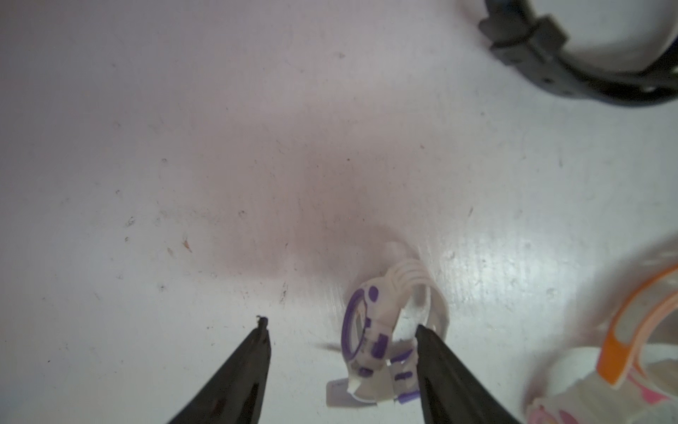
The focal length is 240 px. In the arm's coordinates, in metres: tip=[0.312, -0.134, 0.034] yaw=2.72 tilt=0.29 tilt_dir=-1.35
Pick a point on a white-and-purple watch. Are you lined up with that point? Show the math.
White-and-purple watch: at (380, 361)
Where the gripper would land: (346, 313)
Offset right in the image ≈ 0.017 m
Offset up in the image ≈ 0.002 m
Image right, in the arm's axes = (cos(yaw), sin(yaw)) = (cos(2.72), sin(2.72)) = (-0.912, 0.409)
Image up, in the arm's axes = (-sin(yaw), cos(yaw)) = (-0.409, -0.912)
Move = offset right × image right + offset up × image up = 0.017 × (-0.912, 0.409) + 0.002 × (-0.409, -0.912) = (-0.016, 0.005) m
Goal = tip + move = (0.312, -0.134) + (-0.016, 0.005) = (0.296, -0.129) m
Distance to move = √((-0.016)² + 0.005²) = 0.017 m
Lined up (within 0.02 m)? 0.017 < 0.02, so yes
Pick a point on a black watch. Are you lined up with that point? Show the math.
Black watch: at (528, 39)
Where the gripper would land: (346, 313)
Offset right in the image ≈ 0.052 m
Offset up in the image ≈ 0.098 m
Image right, in the arm's axes = (cos(yaw), sin(yaw)) = (cos(2.72), sin(2.72)) = (-0.912, 0.409)
Image up, in the arm's axes = (-sin(yaw), cos(yaw)) = (-0.409, -0.912)
Move = offset right × image right + offset up × image up = 0.052 × (-0.912, 0.409) + 0.098 × (-0.409, -0.912) = (-0.088, -0.068) m
Goal = tip + move = (0.312, -0.134) + (-0.088, -0.068) = (0.224, -0.202) m
Distance to move = √((-0.088)² + (-0.068)²) = 0.111 m
Lined up (within 0.02 m)? 0.111 ≥ 0.02, so no
